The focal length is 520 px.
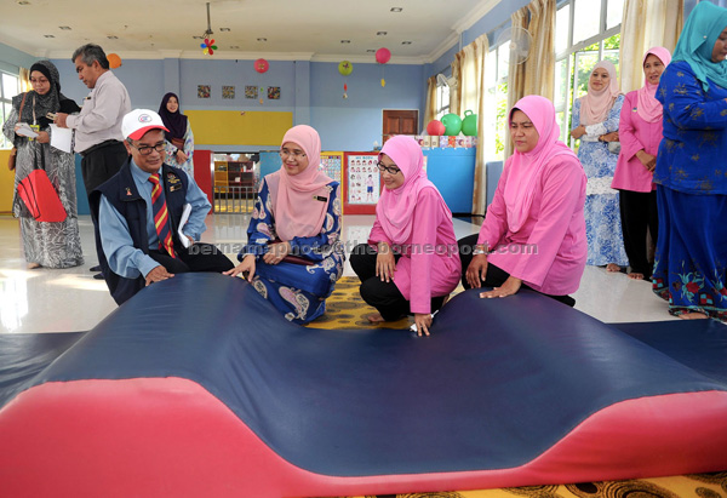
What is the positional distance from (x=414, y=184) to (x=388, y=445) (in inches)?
42.4

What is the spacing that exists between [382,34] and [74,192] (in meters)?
7.48

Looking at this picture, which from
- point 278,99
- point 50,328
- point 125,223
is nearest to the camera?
point 125,223

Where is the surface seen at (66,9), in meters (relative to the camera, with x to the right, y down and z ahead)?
(-4.68, -3.77, 8.14)

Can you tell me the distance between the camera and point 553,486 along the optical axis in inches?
44.0

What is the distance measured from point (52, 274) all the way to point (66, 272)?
0.10 m

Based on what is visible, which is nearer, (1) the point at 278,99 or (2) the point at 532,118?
(2) the point at 532,118

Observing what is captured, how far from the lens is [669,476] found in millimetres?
1151

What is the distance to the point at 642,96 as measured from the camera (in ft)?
10.6

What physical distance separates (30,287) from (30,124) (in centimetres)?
113

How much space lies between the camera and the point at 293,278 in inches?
88.6

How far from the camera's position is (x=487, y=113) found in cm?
770

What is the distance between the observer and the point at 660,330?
2.02 meters

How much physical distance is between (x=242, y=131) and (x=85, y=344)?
11.0m

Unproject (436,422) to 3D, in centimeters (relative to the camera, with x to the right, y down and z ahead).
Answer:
(18, 43, 128)

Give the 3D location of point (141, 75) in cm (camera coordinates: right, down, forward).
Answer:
(-484, -377, 1127)

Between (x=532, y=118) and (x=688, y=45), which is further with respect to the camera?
(x=688, y=45)

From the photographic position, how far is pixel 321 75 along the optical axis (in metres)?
11.6

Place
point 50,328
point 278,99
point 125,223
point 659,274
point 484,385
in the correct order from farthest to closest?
point 278,99 → point 659,274 → point 50,328 → point 125,223 → point 484,385

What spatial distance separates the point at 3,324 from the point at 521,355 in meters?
2.20

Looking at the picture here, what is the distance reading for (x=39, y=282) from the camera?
313 centimetres

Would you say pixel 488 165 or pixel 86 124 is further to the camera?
pixel 488 165

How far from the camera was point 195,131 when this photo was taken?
37.7ft
